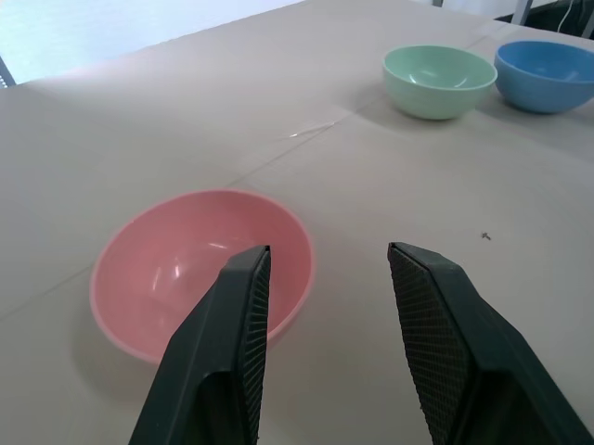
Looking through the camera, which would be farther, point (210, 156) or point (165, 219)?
point (210, 156)

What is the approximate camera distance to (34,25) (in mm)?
678

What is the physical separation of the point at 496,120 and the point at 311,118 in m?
0.228

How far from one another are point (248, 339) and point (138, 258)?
217 mm

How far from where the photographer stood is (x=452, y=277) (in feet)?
0.242

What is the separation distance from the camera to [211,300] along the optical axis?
71mm

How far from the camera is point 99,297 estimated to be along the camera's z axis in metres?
0.213

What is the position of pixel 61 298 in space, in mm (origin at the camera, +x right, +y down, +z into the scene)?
(-178, 56, 274)

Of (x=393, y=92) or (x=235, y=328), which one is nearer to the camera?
(x=235, y=328)

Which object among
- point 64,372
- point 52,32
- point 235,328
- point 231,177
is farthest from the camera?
point 52,32

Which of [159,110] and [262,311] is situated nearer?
[262,311]

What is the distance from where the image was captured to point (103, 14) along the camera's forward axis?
710mm

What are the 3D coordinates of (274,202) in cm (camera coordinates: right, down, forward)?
(-1.6, -1.5, 26.1)

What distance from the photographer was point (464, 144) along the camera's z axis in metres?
0.411

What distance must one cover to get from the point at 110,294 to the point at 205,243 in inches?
3.14

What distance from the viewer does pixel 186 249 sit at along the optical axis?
0.280 meters

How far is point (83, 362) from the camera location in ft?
0.779

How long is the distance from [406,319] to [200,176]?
1.061 feet

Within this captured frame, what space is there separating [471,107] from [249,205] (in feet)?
1.017

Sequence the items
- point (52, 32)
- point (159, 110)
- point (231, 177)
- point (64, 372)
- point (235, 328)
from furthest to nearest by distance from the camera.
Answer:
point (52, 32), point (159, 110), point (231, 177), point (64, 372), point (235, 328)

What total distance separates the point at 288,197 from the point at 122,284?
168 millimetres

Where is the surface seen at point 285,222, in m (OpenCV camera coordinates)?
(-0.008, -0.001, 0.256)

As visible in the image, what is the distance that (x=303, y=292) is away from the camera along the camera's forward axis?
0.653 feet
